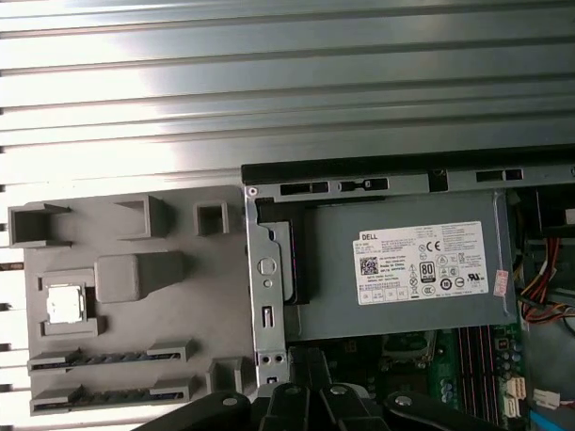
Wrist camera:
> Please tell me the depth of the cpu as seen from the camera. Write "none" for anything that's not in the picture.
34.6 centimeters
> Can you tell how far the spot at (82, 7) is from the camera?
38.6 centimeters
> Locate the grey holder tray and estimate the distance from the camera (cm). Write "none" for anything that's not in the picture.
(132, 275), 22.5 centimeters
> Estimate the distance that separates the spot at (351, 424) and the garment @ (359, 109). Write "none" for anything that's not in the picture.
none
